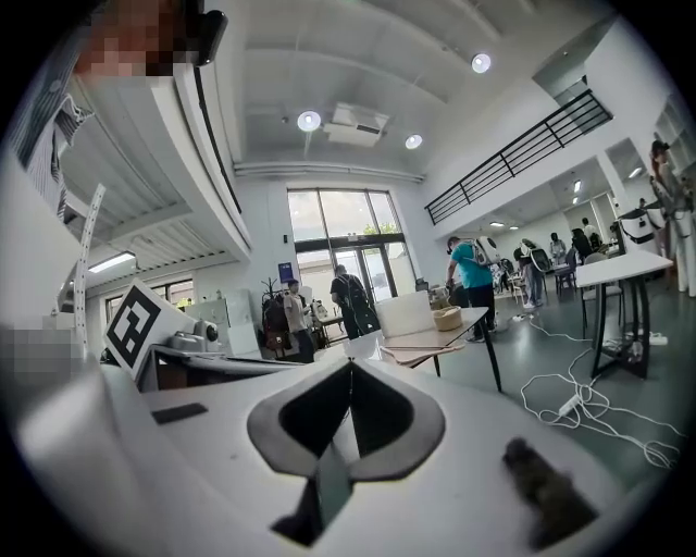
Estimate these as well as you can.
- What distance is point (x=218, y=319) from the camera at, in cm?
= 255.1
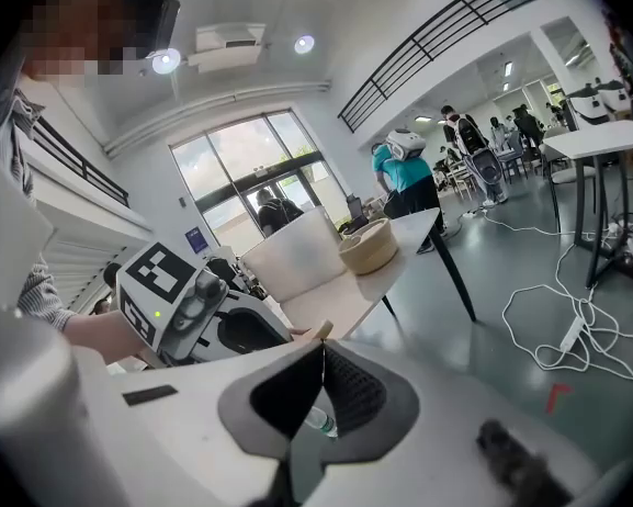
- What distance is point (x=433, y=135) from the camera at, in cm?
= 438.1
